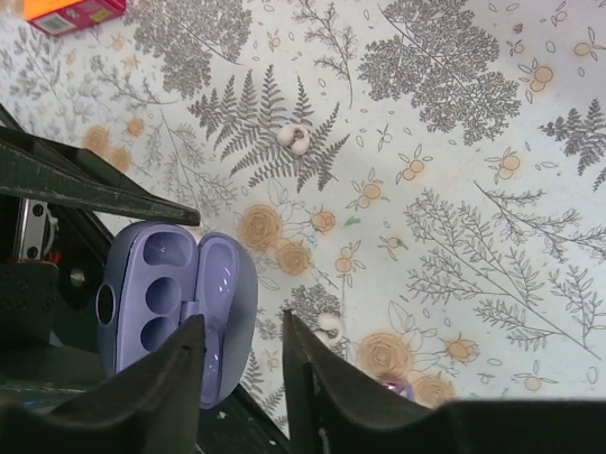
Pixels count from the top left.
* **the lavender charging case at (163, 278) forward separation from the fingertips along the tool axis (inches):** 0.6
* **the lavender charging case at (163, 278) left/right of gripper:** left
